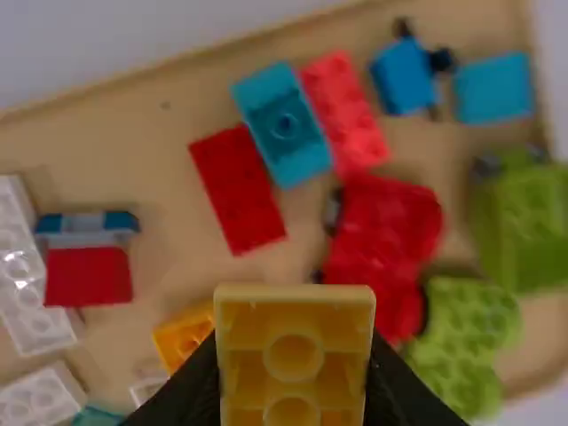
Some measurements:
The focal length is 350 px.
How far off is the yellow block at <294, 330> from whoever took this picture? Answer in a sentence.
From the lens, the yellow block at <294, 330> is about 71 millimeters away.

How wide is the red brick at <238, 188>, so I know how far to open the claw? Answer in a sentence.
Measured across, the red brick at <238, 188> comes to 33 millimeters.

The red brick at <238, 188> length? Answer in a sentence.
The overall length of the red brick at <238, 188> works out to 64 millimeters.

